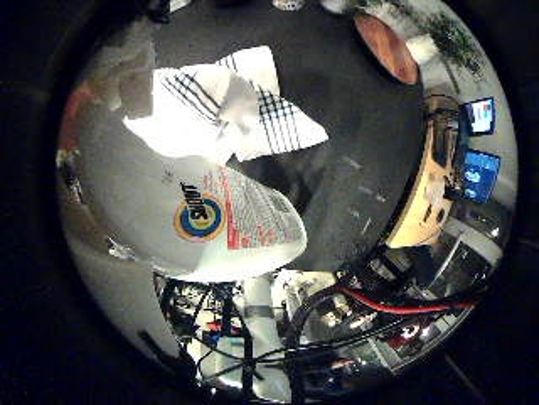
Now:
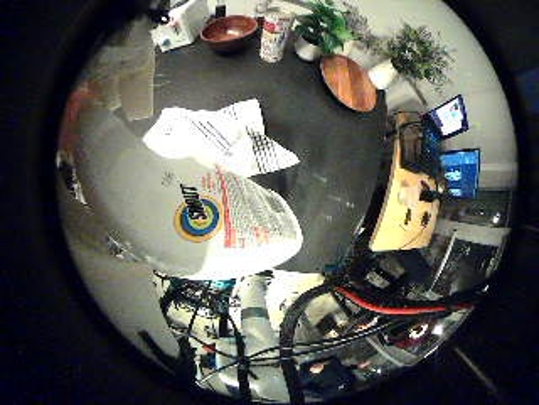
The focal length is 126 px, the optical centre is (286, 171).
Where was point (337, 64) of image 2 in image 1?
[373, 25]
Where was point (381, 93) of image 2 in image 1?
[419, 69]
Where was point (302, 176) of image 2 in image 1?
[327, 157]
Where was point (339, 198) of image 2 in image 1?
[370, 189]
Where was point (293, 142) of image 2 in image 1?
[321, 110]
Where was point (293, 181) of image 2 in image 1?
[316, 164]
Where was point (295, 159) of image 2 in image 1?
[322, 134]
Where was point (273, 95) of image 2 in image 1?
[293, 45]
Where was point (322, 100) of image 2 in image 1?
[358, 60]
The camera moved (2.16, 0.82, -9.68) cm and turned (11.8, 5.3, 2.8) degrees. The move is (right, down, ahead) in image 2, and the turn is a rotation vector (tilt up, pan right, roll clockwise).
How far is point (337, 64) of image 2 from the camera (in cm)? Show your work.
In image 1: (373, 25)
Lens distortion: too large to triangulate
Depth by eye ≈ 35.8 cm
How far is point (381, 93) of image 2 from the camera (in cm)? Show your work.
In image 1: (419, 69)
Lens distortion: too large to triangulate
Depth by eye ≈ 46.2 cm
